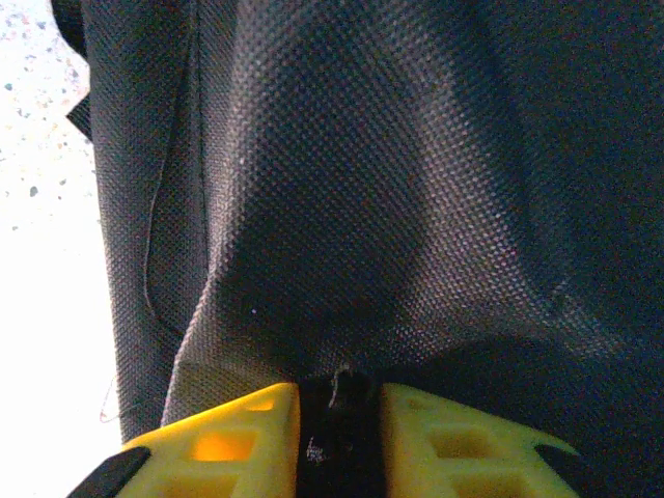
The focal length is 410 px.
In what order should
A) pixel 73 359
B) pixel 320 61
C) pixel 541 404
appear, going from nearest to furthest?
pixel 320 61 < pixel 541 404 < pixel 73 359

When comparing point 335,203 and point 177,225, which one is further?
point 177,225

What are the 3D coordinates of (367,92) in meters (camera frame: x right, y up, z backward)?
(0.006, 0.026, -0.066)

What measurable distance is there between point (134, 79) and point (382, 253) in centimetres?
7.1

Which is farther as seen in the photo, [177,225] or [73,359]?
[73,359]

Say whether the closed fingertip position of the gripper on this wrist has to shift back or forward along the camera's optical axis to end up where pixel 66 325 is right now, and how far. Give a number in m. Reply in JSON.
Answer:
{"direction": "forward", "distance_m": 0.063}

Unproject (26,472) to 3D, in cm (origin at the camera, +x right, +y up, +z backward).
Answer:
(-12.2, -8.7, -16.0)

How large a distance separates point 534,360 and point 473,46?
6.0 cm

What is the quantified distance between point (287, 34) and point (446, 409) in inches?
2.73

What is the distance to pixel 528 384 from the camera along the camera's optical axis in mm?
85

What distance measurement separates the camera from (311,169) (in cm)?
6.9

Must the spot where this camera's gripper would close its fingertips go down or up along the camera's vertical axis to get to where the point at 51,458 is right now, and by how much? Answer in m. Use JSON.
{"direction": "down", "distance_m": 0.047}

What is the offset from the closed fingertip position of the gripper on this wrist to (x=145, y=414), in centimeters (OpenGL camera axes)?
(-5.5, -1.1, -2.2)

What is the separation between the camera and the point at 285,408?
0.251 feet

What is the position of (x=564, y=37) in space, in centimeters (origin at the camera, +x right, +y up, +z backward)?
(4.2, 3.9, -7.3)

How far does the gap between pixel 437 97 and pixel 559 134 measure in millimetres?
27

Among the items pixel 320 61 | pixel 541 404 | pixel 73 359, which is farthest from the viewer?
pixel 73 359

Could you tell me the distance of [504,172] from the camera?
0.069 metres

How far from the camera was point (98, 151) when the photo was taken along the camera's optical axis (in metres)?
0.099

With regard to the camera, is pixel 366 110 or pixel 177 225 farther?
pixel 177 225

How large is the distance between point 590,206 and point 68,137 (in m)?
0.169

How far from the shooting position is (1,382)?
0.158 meters

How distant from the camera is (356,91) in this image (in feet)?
0.214

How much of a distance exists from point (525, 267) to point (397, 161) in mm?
30

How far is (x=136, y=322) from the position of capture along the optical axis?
0.108 meters

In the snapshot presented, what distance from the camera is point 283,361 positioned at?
0.086 meters

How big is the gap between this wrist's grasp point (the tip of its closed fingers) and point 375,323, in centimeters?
2.3
